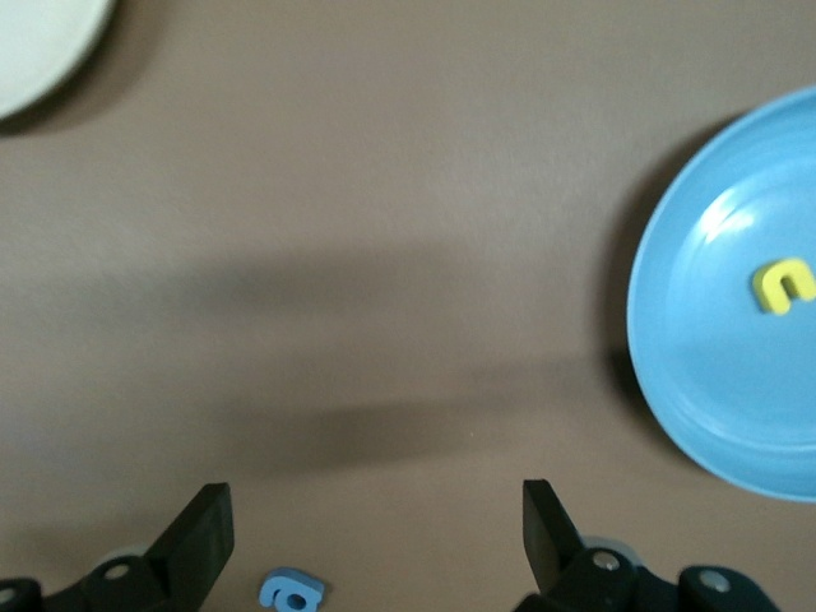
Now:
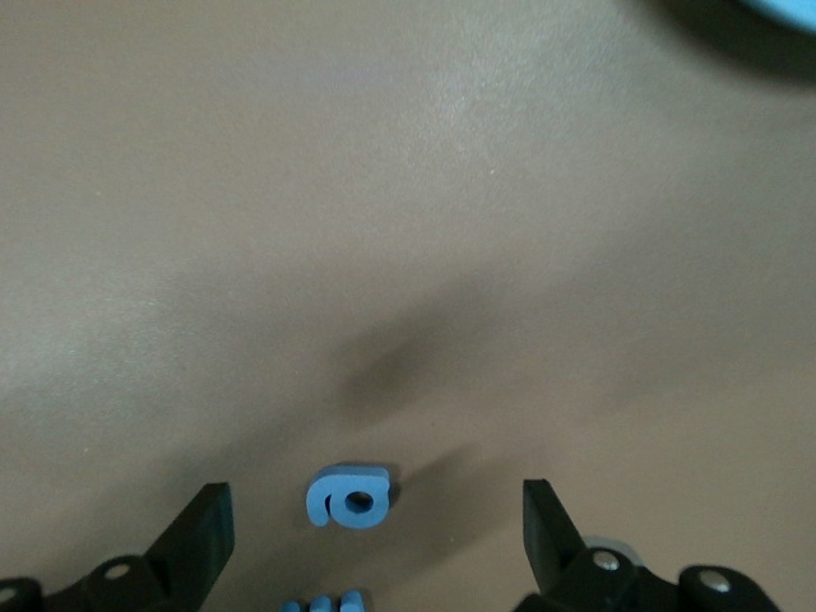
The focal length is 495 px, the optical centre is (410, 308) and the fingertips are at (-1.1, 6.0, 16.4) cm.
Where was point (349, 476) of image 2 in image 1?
[296, 583]
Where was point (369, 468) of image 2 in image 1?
[309, 579]
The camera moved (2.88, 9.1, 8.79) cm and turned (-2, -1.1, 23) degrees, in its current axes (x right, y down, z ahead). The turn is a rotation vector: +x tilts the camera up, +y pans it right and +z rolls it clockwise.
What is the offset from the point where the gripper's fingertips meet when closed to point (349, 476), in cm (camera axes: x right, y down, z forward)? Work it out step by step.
Same point in image 1: (296, 583)
Lens distortion: small
With the camera's turn undone = (296, 583) rotated by (2, 1.1, -23) degrees = (418, 581)
Shift in y = 581 - 476 = 105 px
Pixels from centre = 581 - 308 = 273 px
Depth = (focal length × move down - pixels from centre × move ahead) / shift = (495 × 9.1 - 273 × 8.79) / 105 = (4504.5 - 2399.67) / 105 = 2104.83 / 105 = 20.0 cm
Right of the camera = (x - centre x) × depth / focal length = (349 - 410) × 20.0 / 495 = -2.5 cm
Down from the camera = (y - centre y) × depth / focal length = (476 - 308) × 20.0 / 495 = 6.8 cm
Offset = (right, down, depth) - fingertips = (-2.5, 6.8, 20.0) - (-1.1, 6.0, 16.4) = (-1.4, 0.8, 3.6) cm
Between the fingers? no
